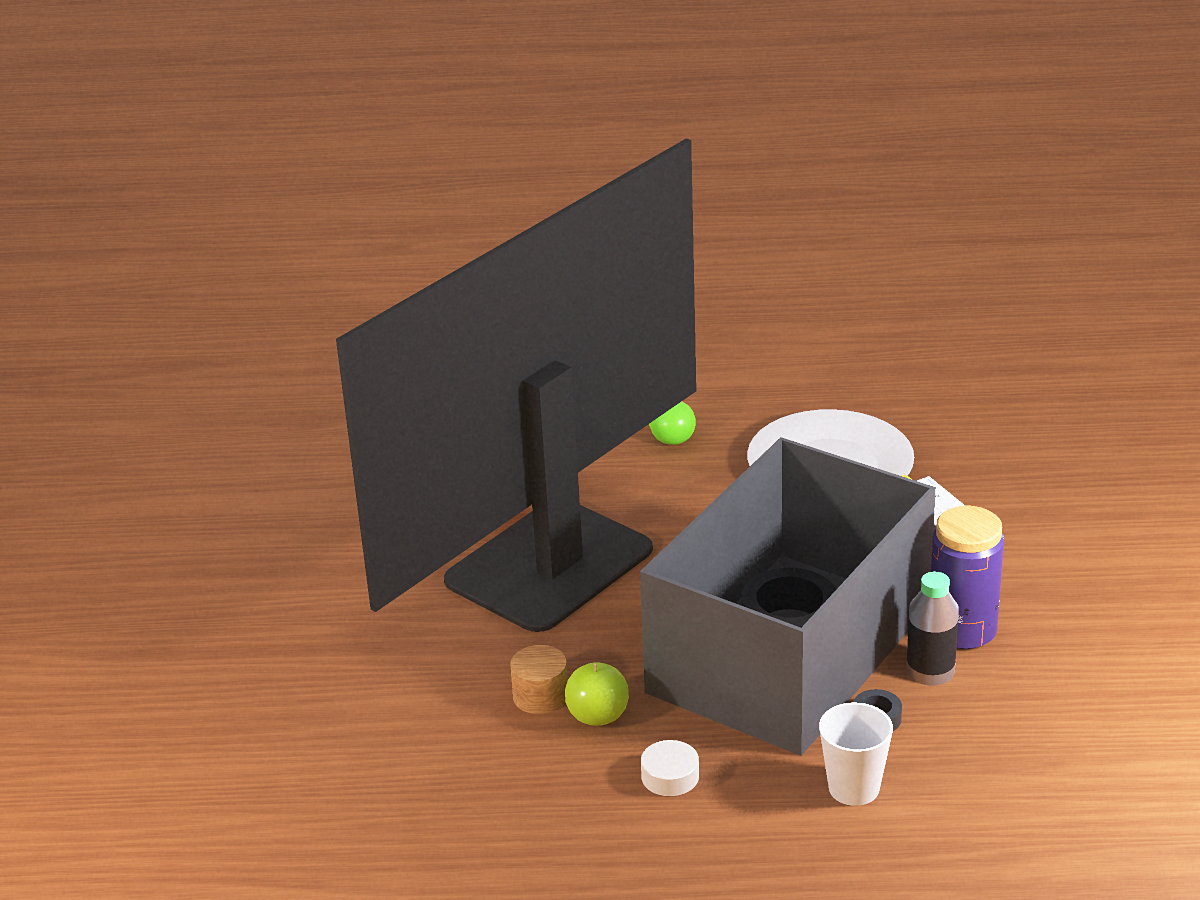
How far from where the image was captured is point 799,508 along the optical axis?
8.417ft

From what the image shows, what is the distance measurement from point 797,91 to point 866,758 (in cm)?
175.8

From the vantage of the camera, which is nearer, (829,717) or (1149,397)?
(829,717)

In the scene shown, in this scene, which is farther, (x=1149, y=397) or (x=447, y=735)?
(x=1149, y=397)

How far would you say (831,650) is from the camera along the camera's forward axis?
231.5 cm

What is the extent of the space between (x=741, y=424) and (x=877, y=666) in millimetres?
519

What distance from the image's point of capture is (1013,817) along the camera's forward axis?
2.239 meters

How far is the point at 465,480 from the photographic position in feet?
7.991

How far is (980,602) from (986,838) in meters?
0.308

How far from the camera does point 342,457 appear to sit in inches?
111.85

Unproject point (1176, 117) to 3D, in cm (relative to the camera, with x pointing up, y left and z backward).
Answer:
(54.5, -94.4, -356.5)

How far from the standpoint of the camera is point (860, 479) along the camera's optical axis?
248.8 centimetres

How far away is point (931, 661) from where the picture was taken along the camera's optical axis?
239.7 cm

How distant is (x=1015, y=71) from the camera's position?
3738 mm

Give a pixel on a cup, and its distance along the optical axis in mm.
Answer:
(855, 751), 2207 mm

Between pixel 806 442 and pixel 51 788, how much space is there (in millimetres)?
1050

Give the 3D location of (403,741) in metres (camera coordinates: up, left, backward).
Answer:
(-0.318, 0.214, -2.376)

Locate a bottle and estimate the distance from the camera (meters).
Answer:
(932, 632), 2.374 meters

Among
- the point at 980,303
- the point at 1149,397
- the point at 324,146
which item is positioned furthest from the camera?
the point at 324,146
